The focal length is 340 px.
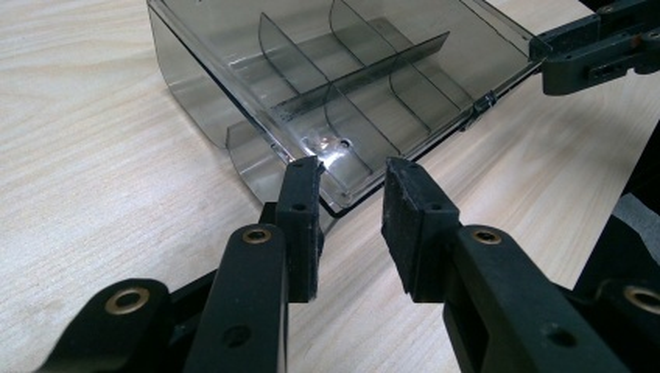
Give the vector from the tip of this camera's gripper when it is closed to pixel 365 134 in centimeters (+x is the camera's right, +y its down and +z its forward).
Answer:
(1.0, -3.2, 8.3)

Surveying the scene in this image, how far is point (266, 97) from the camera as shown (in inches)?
7.43

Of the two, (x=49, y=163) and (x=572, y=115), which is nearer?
(x=49, y=163)

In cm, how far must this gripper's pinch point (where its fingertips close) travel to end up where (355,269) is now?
5.6

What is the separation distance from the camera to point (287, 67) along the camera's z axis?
0.206 metres

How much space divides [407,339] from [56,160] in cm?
16.6

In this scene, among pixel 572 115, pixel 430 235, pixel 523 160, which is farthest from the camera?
pixel 572 115

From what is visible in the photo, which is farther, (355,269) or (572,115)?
(572,115)

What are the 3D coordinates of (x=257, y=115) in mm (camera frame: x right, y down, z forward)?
(-25, -24, 115)

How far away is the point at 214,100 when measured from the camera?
138 millimetres

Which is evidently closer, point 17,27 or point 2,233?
point 2,233

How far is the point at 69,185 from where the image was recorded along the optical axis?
136 millimetres

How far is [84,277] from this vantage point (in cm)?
12.2

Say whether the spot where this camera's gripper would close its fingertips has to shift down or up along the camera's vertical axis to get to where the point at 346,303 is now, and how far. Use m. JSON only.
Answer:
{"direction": "down", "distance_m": 0.048}

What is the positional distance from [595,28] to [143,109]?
0.259 meters

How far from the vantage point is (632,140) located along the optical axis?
0.953 feet

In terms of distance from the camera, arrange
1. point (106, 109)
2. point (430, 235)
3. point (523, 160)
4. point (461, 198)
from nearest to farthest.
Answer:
1. point (430, 235)
2. point (106, 109)
3. point (461, 198)
4. point (523, 160)

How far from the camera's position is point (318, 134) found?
0.594 feet

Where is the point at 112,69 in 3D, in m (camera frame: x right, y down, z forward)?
(-0.111, -0.060, 0.171)

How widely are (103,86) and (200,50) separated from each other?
73 millimetres

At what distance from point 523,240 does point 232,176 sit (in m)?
0.166

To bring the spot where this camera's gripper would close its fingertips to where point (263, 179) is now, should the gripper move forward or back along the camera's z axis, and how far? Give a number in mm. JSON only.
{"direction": "forward", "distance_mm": 33}

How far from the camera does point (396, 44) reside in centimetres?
25.2

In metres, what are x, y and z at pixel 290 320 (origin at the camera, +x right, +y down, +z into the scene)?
(-0.016, 0.054, 0.135)

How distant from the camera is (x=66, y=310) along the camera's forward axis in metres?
0.115

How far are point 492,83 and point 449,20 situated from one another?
52 millimetres

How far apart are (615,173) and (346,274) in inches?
9.55
